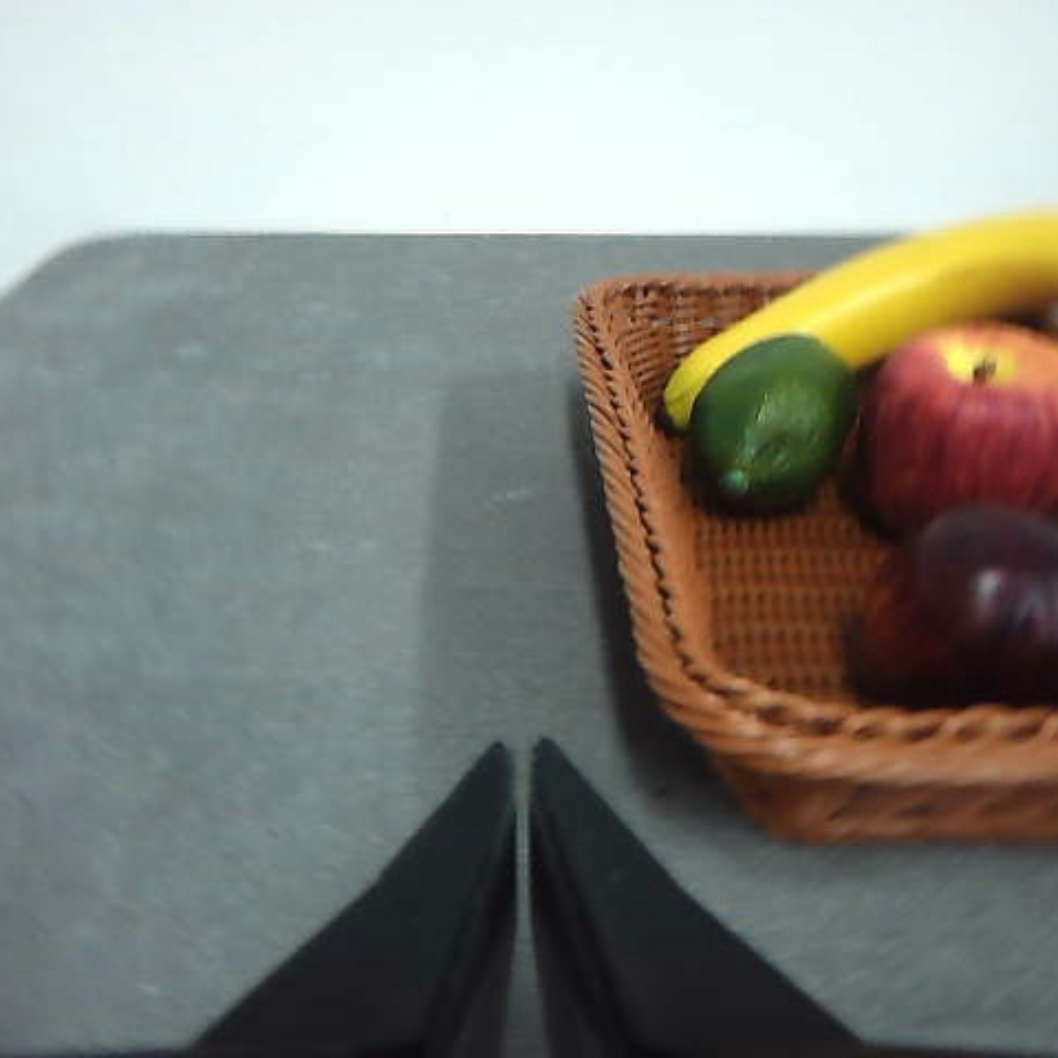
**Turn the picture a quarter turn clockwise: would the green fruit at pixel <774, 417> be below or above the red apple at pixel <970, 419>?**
above

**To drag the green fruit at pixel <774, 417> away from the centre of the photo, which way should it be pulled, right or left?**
right

